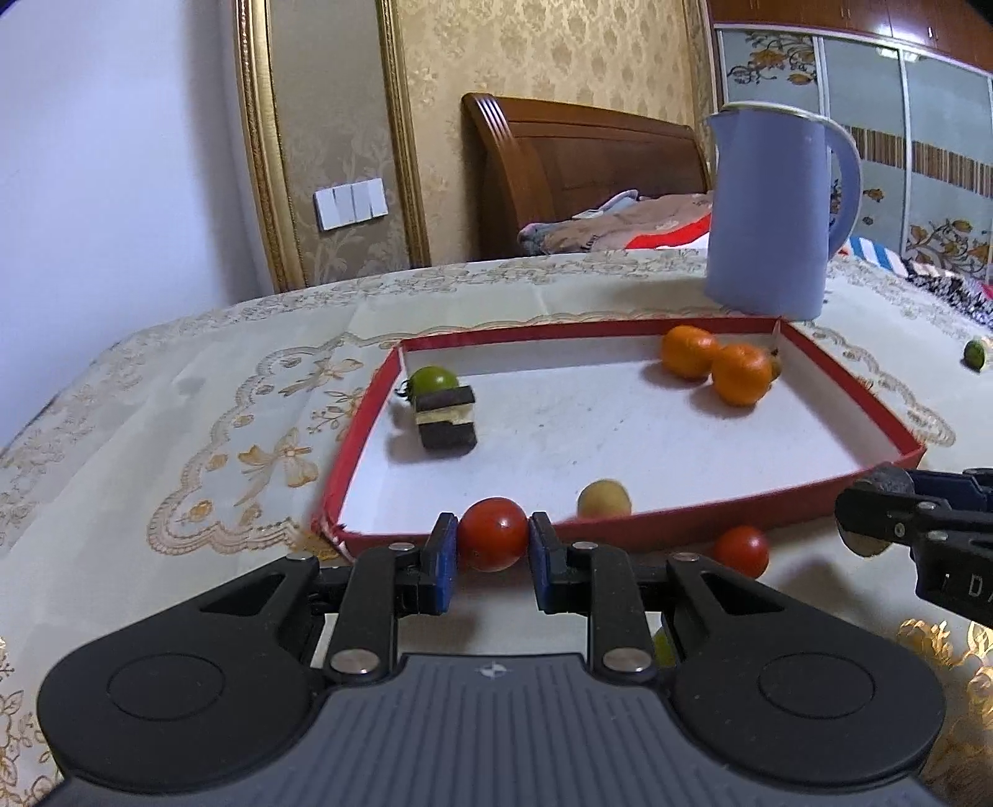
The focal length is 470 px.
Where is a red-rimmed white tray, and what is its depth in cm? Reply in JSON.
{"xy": [807, 488], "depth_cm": 17.7}
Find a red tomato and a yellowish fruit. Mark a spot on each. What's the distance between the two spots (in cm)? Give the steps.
Red tomato: at (493, 533), depth ≈ 14.0 cm
Yellowish fruit: at (604, 498), depth ≈ 20.1 cm
Offset across the image ≈ 5.0 cm
Depth offset = 20.1 - 14.0 = 6.1 cm
Total distance = sqrt(offset across the image^2 + depth offset^2) = sqrt(5.0^2 + 6.1^2) = 7.9 cm
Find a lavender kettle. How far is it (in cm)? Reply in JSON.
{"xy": [775, 210], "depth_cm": 38.0}
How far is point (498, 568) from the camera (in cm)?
14.3
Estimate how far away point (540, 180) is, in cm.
125.4
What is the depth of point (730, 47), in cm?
237.5
